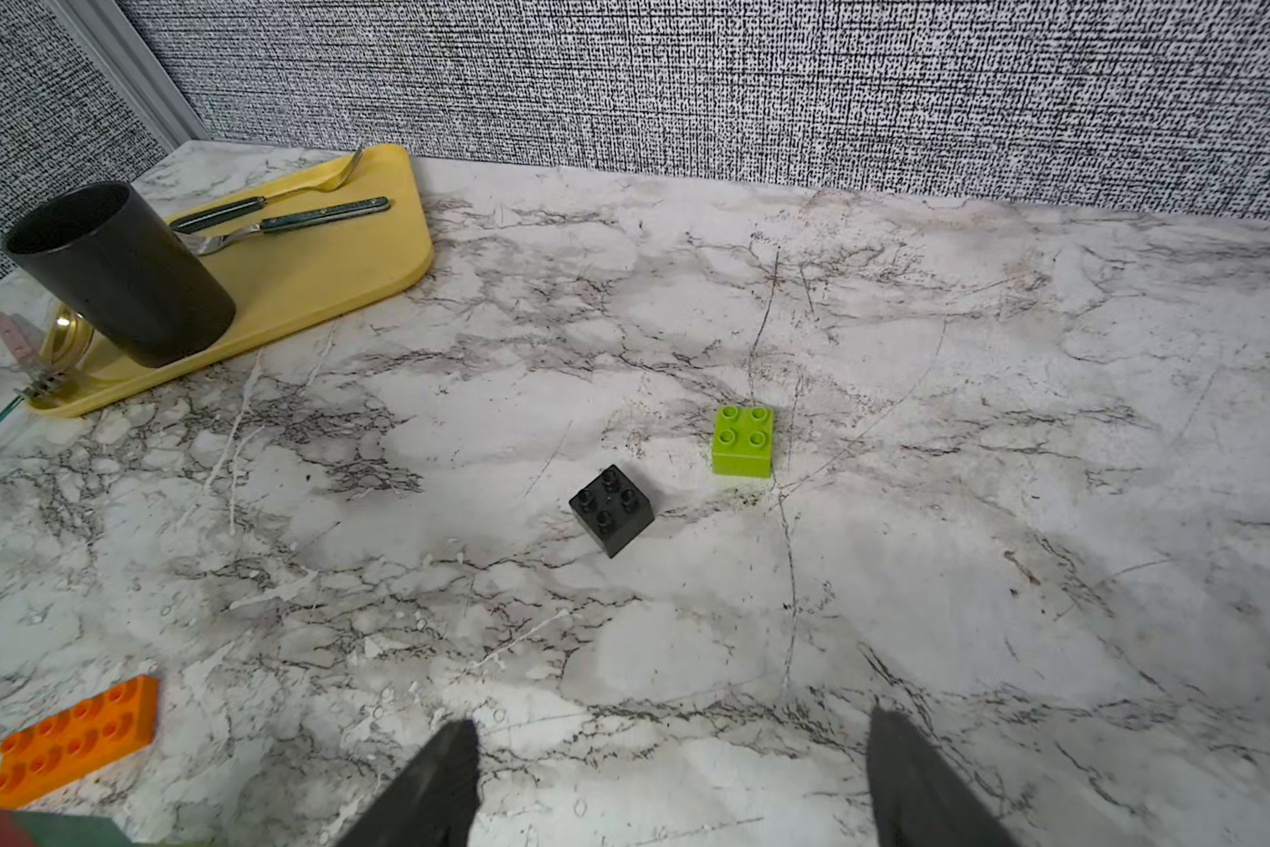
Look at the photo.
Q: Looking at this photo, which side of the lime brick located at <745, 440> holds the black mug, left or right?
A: left
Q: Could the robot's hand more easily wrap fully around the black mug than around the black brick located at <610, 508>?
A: no
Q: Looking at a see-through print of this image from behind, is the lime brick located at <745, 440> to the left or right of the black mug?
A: left
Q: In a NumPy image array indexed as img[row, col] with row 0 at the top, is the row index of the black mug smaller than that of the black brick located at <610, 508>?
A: yes
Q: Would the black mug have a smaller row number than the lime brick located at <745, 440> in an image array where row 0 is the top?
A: yes
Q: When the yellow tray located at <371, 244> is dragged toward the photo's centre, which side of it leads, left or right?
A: right
